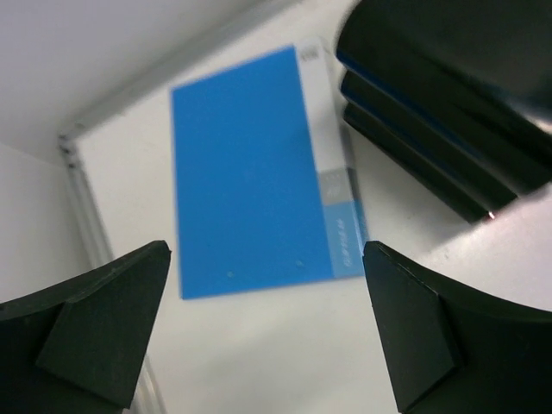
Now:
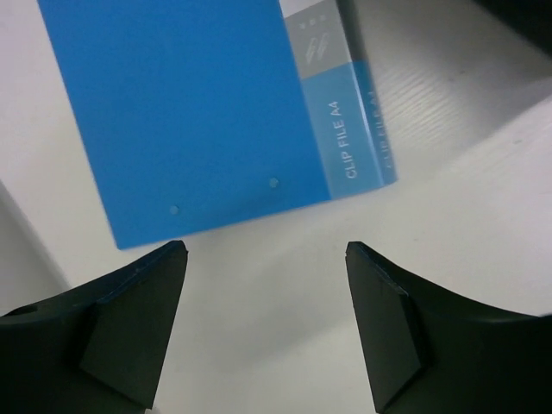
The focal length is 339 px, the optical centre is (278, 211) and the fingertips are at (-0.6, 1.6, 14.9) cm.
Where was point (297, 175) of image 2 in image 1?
[314, 260]
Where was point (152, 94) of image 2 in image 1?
[230, 202]
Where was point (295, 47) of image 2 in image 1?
[321, 188]
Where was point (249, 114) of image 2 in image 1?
[289, 220]
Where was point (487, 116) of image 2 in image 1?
[428, 240]
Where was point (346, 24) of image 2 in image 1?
[351, 181]
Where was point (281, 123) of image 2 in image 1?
[308, 228]
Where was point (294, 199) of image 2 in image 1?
[310, 275]
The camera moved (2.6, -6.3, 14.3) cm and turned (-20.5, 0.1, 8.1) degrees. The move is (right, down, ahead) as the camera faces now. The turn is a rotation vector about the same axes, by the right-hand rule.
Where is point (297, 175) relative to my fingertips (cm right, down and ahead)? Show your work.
Same point in image 1: (314, 260)
Lens distortion: small
Without the rotation = (314, 260) rotated by (20.5, -0.1, -8.1) degrees = (312, 132)
Disparity in y = 132 - 175 = -43 px
Pixels from centre = 132 - 211 = -79 px
Depth = (focal length * move down - pixels from centre * move ahead) / disparity = (339 * (-6.3) - (-79) * 14.3) / (-43) = (-2135.7 - (-1129.7)) / (-43) = -1006 / (-43) = 23.4 cm
Right of the camera = (x - centre x) * depth / focal length = (297 - 278) * 23.4 / 339 = 1.3 cm
Down from the camera = (y - centre y) * depth / focal length = (175 - 211) * 23.4 / 339 = -2.5 cm
Offset = (right, down, depth) - fingertips = (1.3, -2.5, 23.4) - (-0.6, 1.6, 14.9) = (1.9, -4.1, 8.5) cm
If I closed now, would that point be between the fingertips? no
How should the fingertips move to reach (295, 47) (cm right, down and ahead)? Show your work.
Same point in image 1: (321, 188)
Lens distortion: small, but there's too little parallax to triangulate reliably
Depth by eye: about 22.2 cm
Right of the camera = (x - centre x) * depth / focal length = (295 - 278) * 22.2 / 339 = 1.1 cm
Down from the camera = (y - centre y) * depth / focal length = (47 - 211) * 22.2 / 339 = -10.7 cm
Offset = (right, down, depth) - fingertips = (1.1, -10.7, 22.2) - (-0.6, 1.6, 14.9) = (1.7, -12.3, 7.3) cm
If I closed now, would that point be between the fingertips? no
